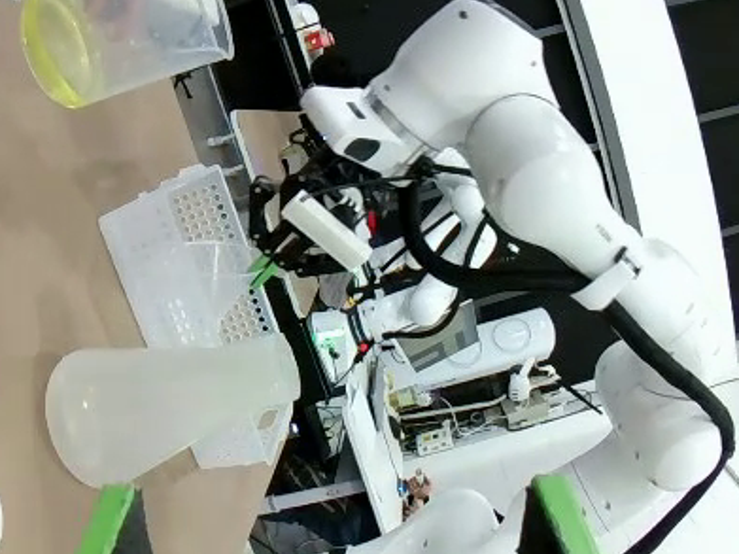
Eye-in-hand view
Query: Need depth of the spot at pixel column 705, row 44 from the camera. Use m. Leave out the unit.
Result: 3.778
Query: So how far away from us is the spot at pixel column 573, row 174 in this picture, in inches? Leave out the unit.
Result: 19.6
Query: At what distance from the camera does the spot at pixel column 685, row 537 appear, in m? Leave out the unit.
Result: 3.100
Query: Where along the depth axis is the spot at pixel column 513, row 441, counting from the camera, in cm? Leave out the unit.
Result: 466.7
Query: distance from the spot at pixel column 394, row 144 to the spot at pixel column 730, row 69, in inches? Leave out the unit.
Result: 164.1
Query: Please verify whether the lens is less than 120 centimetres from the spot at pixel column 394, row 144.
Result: yes
